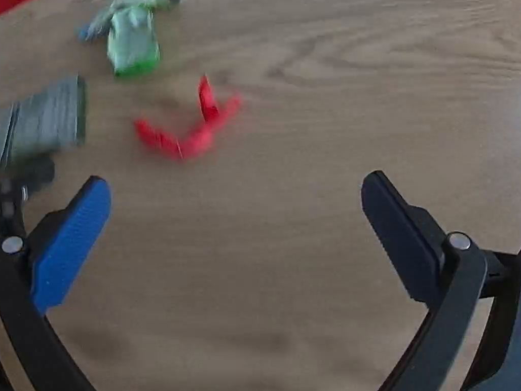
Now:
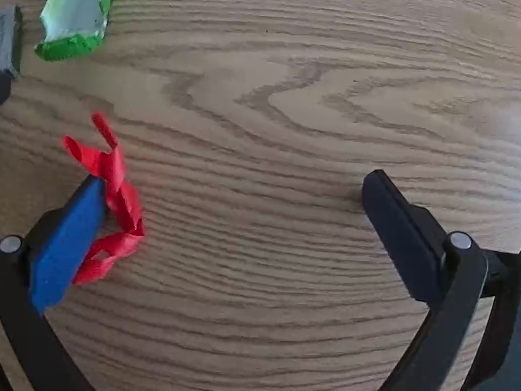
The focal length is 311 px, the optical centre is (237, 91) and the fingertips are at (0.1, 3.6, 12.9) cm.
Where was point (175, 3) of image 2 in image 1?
[202, 25]
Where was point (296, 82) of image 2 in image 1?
[306, 57]
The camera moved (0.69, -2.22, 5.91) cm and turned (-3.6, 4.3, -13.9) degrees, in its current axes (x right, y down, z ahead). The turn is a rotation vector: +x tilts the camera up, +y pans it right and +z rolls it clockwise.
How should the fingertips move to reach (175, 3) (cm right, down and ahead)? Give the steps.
Same point in image 1: (202, 25)
Lens distortion: too large to triangulate
Estimated depth ≈ 17.4 cm
Right of the camera ≈ -3.7 cm
Down from the camera ≈ -5.1 cm
Offset = (right, down, depth) - fingertips = (-3.7, -5.1, 17.4) - (0.1, 3.6, 12.9) = (-3.8, -8.7, 4.5) cm
Between the fingers? no
